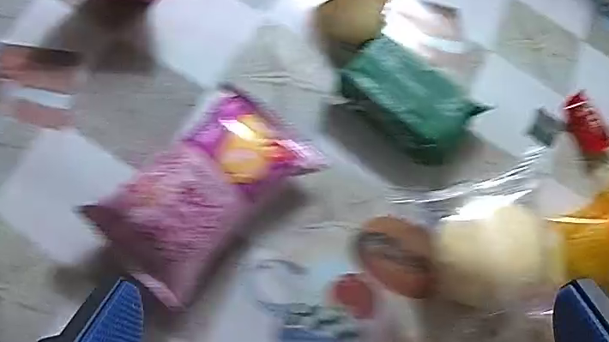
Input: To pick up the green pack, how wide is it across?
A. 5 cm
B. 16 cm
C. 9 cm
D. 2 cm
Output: A
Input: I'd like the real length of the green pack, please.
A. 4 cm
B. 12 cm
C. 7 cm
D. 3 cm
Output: C
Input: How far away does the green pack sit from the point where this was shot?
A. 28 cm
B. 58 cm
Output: A
